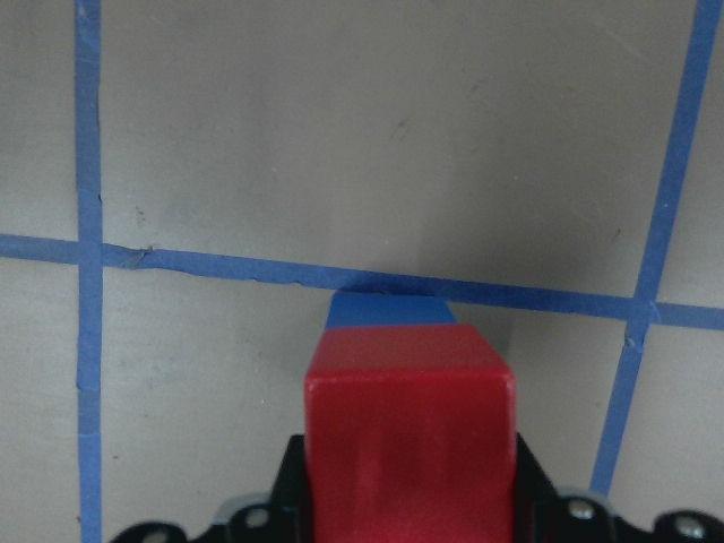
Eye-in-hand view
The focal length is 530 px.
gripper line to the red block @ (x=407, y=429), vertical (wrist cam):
2 centimetres up
